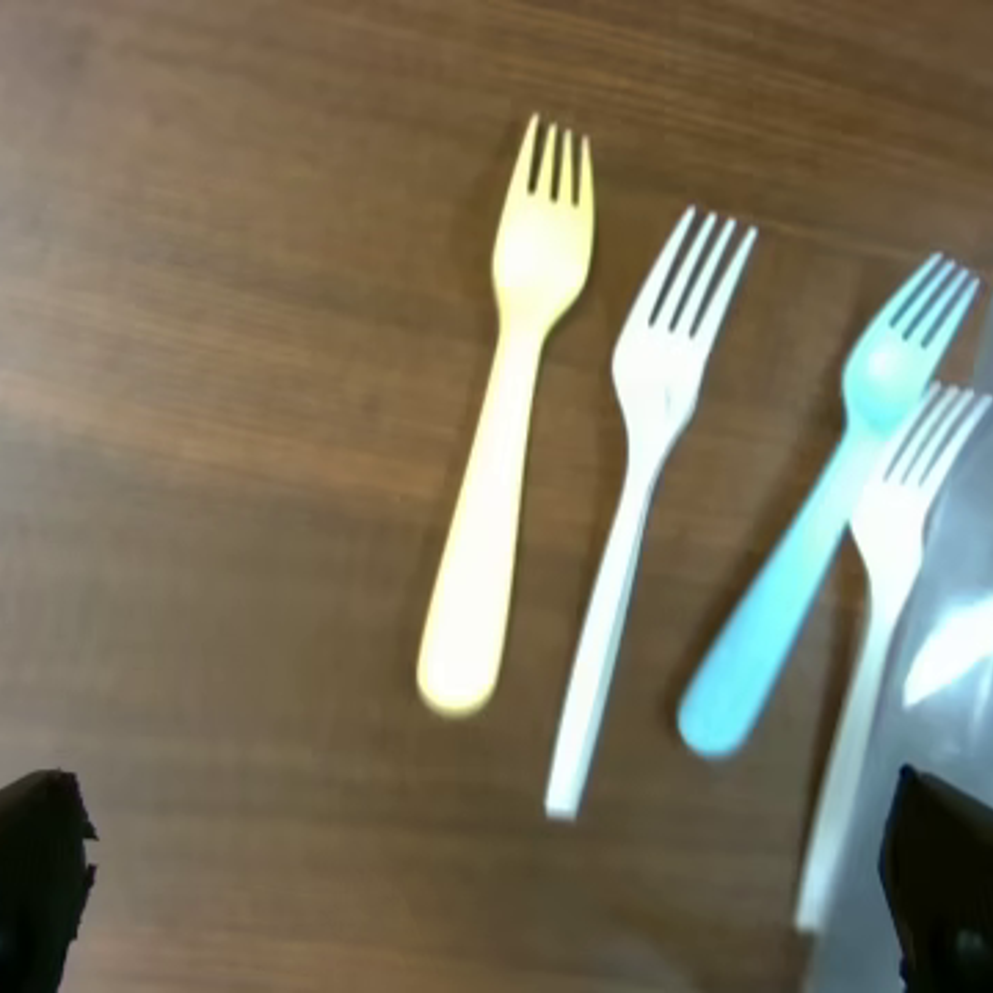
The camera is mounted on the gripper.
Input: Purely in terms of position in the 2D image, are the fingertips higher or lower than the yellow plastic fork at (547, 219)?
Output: The fingertips are lower in the 2D image.
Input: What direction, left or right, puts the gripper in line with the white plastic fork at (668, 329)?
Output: It's right for the white plastic fork at (668, 329).
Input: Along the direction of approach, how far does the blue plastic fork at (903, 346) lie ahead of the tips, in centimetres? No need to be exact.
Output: I'd say 19 centimetres.
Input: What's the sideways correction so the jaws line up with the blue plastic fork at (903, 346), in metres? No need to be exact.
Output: 0.12 metres right, approximately.
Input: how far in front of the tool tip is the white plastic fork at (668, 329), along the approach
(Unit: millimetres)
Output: It's 175 millimetres.
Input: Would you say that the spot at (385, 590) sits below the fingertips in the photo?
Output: No.
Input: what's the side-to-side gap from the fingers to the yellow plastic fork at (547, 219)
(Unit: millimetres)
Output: Close to 15 millimetres right.
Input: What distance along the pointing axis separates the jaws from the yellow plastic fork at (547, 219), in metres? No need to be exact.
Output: Approximately 0.17 metres.
